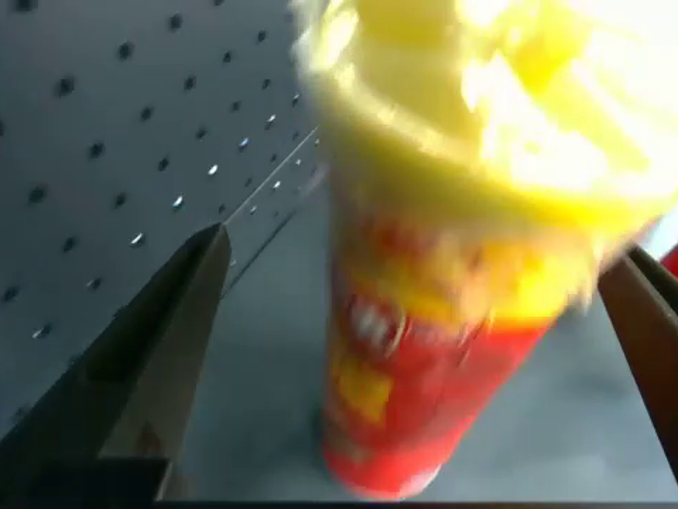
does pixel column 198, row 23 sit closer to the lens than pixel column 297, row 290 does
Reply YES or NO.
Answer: YES
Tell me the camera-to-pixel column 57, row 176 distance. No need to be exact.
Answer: Close to 0.16 meters.
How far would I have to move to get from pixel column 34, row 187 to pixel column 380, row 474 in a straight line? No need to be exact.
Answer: It comes to 0.15 meters.
